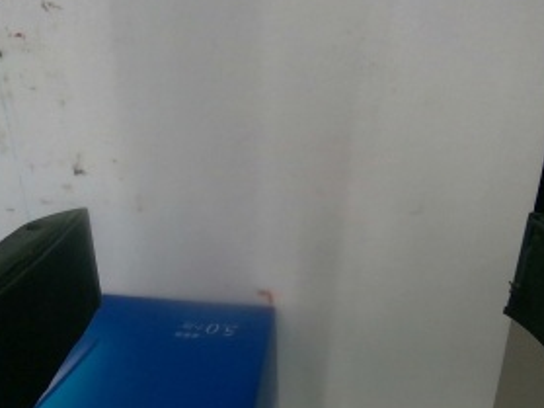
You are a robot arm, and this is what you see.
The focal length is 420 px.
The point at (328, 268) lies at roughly 25 cm from the camera.
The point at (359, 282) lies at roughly 25 cm from the camera.
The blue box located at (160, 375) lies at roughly 21 cm from the camera.
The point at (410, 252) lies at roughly 24 cm from the camera.
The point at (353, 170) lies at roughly 23 cm from the camera.
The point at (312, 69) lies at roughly 22 cm from the camera.
